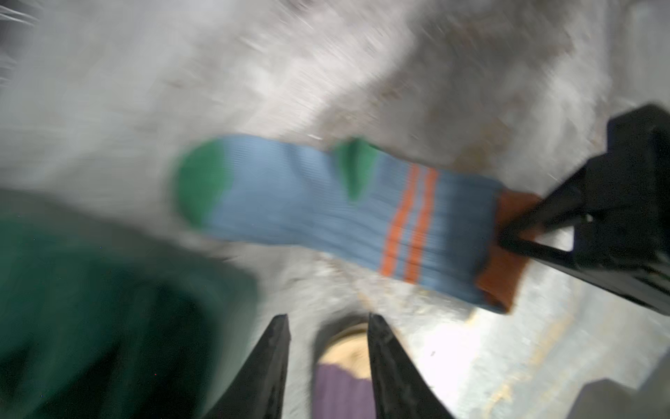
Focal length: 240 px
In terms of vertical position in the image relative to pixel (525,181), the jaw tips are further down.
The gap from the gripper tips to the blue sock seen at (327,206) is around 13 centimeters.
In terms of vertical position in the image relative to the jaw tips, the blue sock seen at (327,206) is further up.
